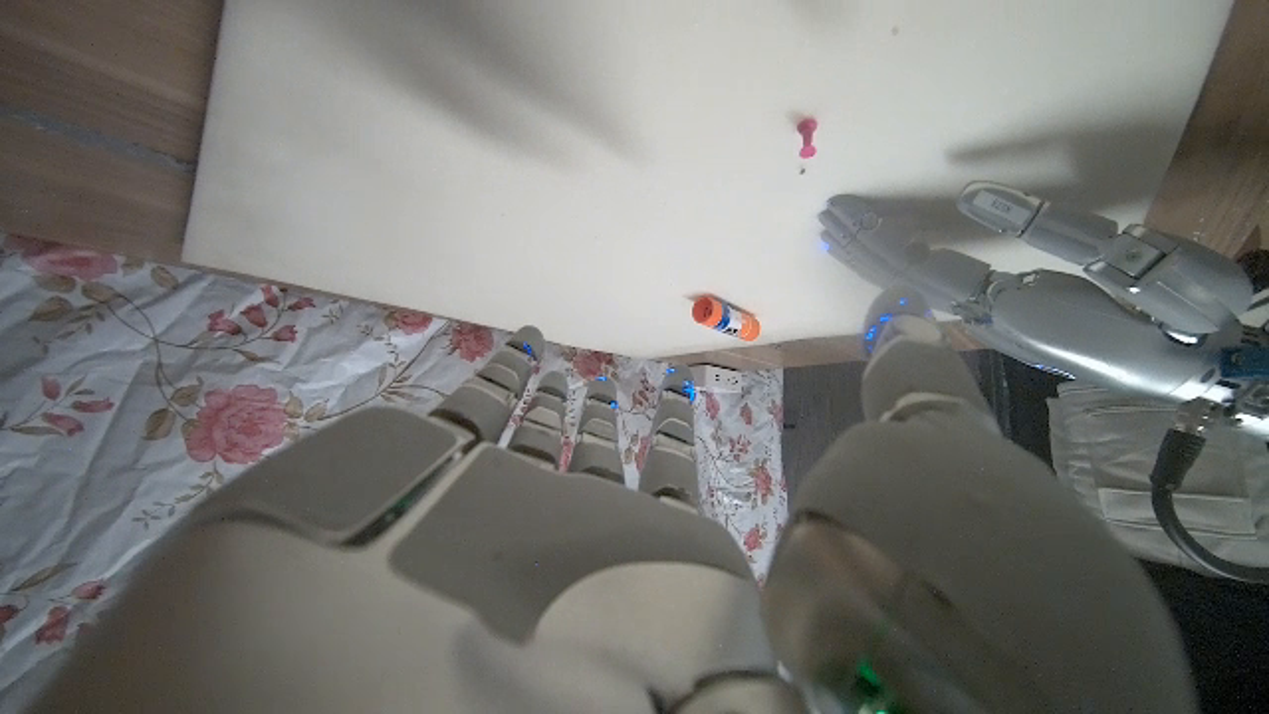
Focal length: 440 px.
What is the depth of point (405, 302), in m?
0.481
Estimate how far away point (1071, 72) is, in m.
0.170
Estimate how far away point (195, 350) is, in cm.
45.7
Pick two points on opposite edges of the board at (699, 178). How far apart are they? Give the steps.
True size ≈ 52.5 cm
Edges: (197, 178), (1156, 178)
Apparent size = 1156 - 197 = 959 px
